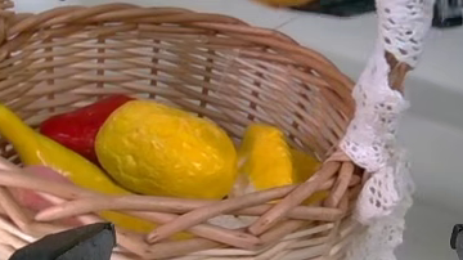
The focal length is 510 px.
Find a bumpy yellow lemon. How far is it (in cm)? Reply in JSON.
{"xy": [162, 151], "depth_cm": 23.9}
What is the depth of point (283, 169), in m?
0.231
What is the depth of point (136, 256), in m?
0.151
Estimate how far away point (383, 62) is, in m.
0.160
